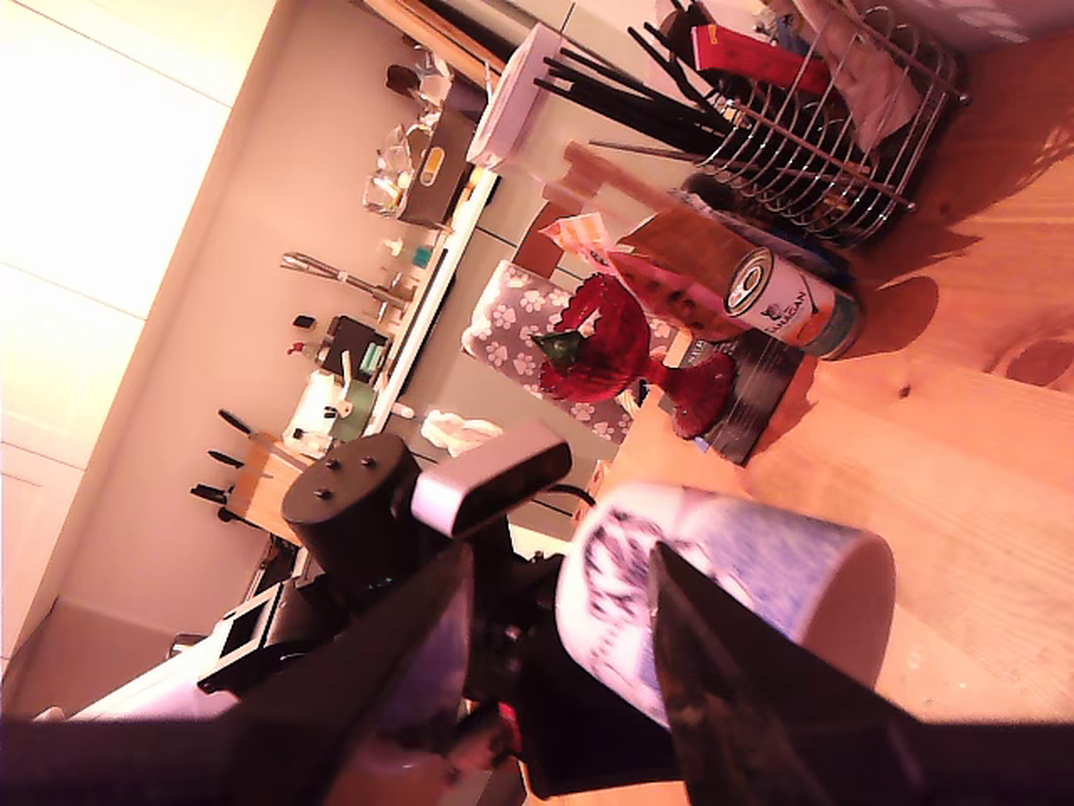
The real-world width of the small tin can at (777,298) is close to 2 in.
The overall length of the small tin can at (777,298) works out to 4 in.
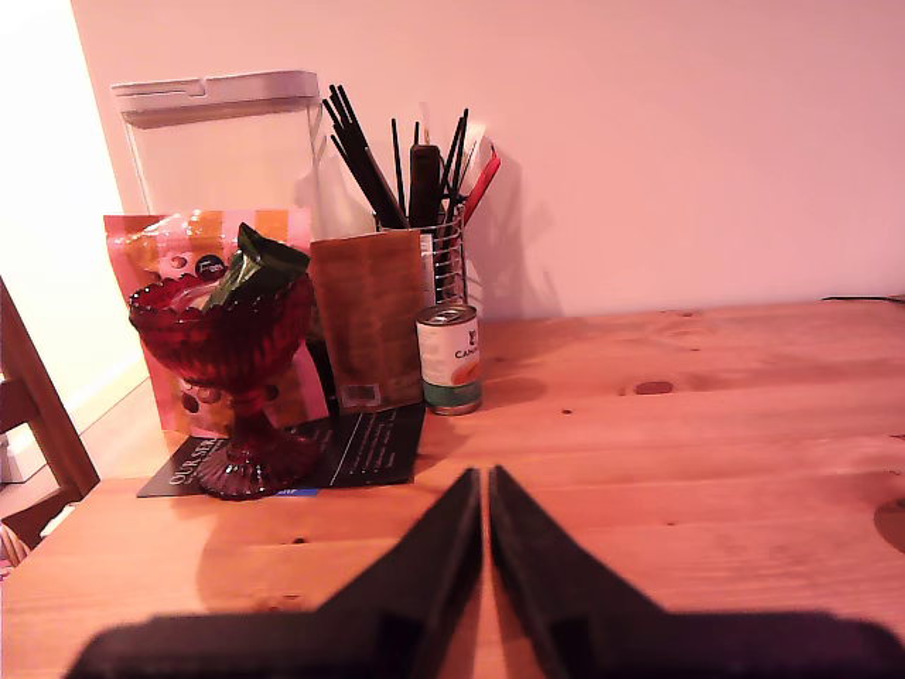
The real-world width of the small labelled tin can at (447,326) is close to 2 in.
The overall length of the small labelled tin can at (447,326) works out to 4 in.
